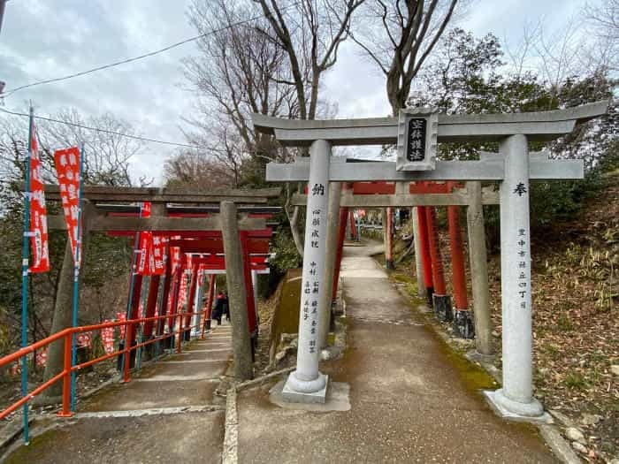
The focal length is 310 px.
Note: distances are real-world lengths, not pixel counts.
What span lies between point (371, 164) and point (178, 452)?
3760 millimetres

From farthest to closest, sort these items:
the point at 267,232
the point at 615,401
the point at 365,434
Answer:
the point at 267,232 → the point at 615,401 → the point at 365,434

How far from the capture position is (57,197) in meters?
5.09

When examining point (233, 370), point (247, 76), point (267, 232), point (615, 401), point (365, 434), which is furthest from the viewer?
point (247, 76)

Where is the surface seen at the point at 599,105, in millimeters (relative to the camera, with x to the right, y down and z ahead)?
(3306, -1439, 3584)

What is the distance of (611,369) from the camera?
14.8 ft

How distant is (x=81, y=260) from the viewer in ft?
15.6

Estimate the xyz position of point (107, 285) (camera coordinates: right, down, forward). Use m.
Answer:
(-9.33, 2.49, 14.54)

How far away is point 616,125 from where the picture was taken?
9.84 m

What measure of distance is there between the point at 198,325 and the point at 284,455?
1209 cm

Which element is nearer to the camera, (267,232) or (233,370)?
(233,370)

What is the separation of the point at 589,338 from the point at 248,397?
19.4 ft

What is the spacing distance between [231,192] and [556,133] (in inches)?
177

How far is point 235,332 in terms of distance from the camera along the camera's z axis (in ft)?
16.8

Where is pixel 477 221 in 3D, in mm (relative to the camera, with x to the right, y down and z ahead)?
(2978, -188, 5566)

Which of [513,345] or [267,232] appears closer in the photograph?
[513,345]

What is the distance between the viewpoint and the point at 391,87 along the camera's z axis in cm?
978

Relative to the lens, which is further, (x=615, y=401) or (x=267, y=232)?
(x=267, y=232)

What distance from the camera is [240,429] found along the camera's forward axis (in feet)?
11.0

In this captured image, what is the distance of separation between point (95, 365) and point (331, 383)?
644cm

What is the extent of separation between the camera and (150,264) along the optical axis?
703 centimetres

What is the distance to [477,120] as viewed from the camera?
383cm

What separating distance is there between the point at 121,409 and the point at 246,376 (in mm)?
1730
